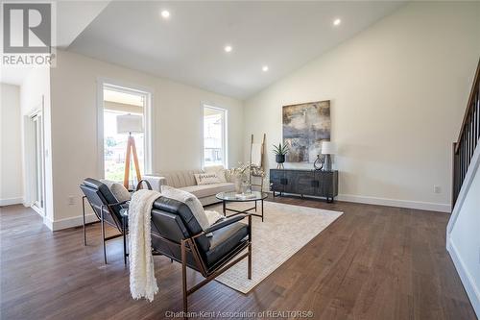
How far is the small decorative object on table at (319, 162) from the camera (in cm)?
575.4
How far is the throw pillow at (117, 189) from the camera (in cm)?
270.1
